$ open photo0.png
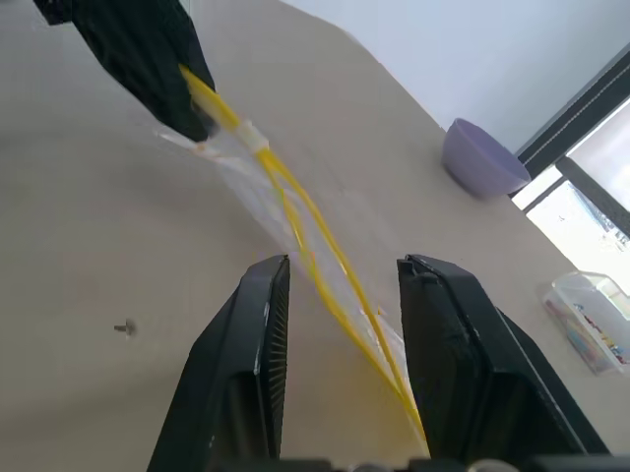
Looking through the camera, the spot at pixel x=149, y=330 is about 155mm away.
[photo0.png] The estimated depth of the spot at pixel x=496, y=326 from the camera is 65mm.
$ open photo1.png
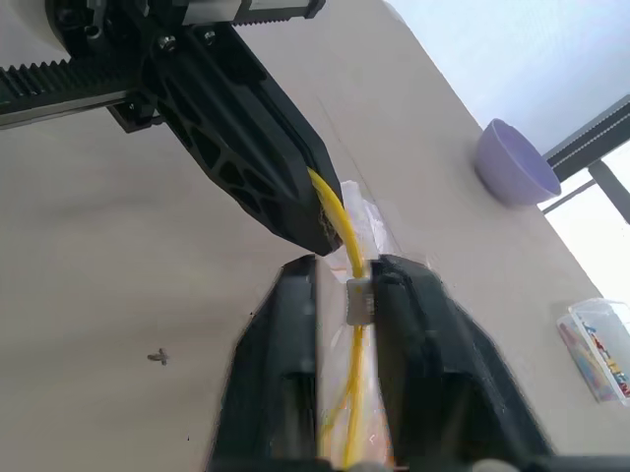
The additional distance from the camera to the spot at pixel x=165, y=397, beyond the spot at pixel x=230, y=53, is 30mm.
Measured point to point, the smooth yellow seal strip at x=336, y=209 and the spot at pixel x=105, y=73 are 82mm apart.
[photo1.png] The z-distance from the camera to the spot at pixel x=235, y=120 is 112mm.
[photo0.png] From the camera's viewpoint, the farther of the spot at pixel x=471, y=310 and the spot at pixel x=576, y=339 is the spot at pixel x=576, y=339.
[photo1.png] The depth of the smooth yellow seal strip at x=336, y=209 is 109mm.
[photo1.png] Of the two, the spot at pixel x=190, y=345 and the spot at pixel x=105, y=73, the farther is the spot at pixel x=190, y=345.
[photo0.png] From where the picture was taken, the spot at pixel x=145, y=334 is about 153mm away.
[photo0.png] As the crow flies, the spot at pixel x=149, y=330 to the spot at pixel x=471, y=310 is 130mm.
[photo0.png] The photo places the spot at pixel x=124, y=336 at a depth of 148mm.
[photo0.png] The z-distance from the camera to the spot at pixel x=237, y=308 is 70mm.
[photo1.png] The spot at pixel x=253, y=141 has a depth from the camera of 111mm.
